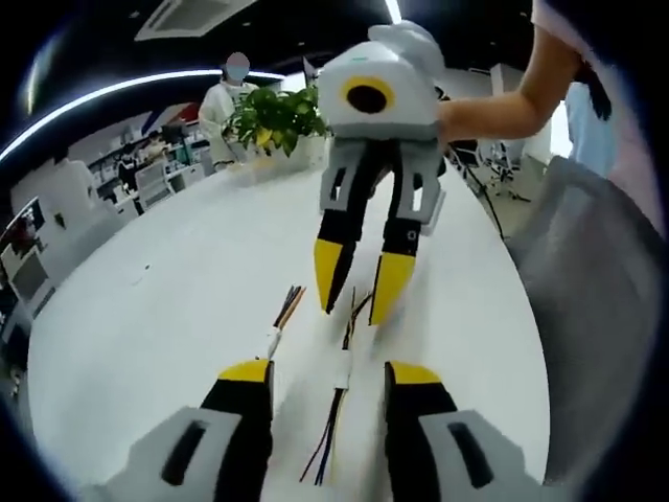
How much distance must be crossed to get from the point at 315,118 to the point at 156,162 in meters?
2.862

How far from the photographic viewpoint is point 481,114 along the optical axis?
17.2 centimetres

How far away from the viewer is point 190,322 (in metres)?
0.204

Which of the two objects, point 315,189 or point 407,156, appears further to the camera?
point 315,189

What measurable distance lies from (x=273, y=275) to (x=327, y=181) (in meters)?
0.147

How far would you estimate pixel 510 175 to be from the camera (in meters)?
2.539

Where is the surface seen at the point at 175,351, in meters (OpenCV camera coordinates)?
(-0.163, 0.096, 0.171)

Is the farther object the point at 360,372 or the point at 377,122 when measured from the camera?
the point at 360,372

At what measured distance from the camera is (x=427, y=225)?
0.128 m

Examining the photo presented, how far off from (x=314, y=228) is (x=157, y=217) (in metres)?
0.638

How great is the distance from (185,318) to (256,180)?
0.578 metres

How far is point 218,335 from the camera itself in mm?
190

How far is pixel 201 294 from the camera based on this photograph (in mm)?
241

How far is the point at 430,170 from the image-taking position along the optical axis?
5.05 inches

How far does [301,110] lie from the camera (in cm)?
56.5

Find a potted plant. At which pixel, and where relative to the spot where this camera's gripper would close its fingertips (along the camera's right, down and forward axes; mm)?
(274, 115), offset (-175, -488, 430)

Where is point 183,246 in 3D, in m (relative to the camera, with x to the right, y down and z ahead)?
(-0.290, -0.025, 0.359)

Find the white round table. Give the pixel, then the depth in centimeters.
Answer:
[156, 293], 25.0 centimeters

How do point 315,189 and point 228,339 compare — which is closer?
point 228,339
